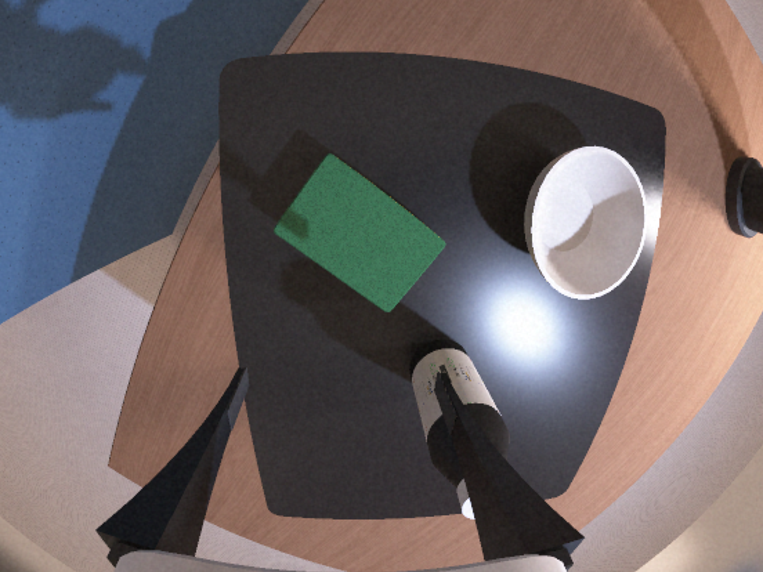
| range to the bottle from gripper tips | 9.5 cm |
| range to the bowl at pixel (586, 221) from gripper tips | 22.4 cm |
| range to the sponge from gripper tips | 9.7 cm |
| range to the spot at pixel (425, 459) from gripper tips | 22.1 cm |
